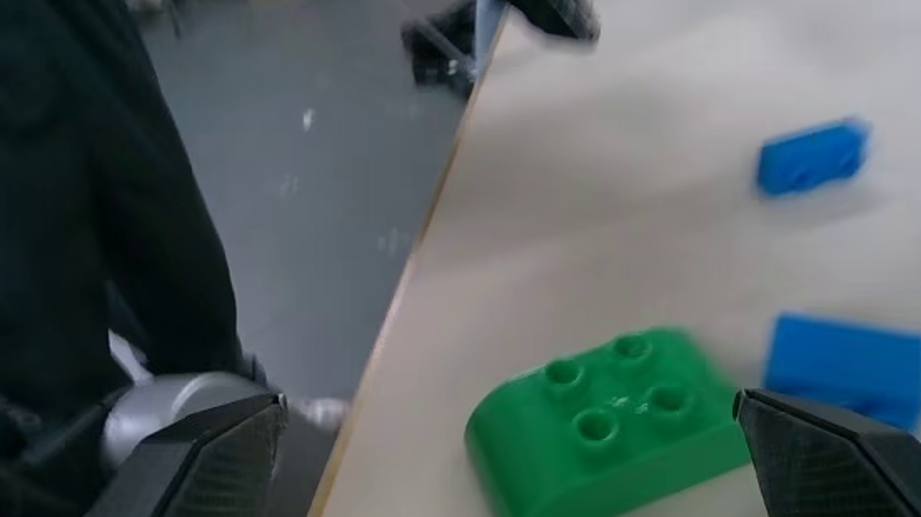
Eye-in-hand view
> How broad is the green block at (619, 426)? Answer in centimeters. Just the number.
3.4
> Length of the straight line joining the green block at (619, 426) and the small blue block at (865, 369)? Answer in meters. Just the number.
0.055
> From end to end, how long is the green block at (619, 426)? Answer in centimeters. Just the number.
5.5
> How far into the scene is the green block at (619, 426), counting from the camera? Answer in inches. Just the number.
5.0
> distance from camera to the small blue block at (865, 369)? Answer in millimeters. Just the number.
137
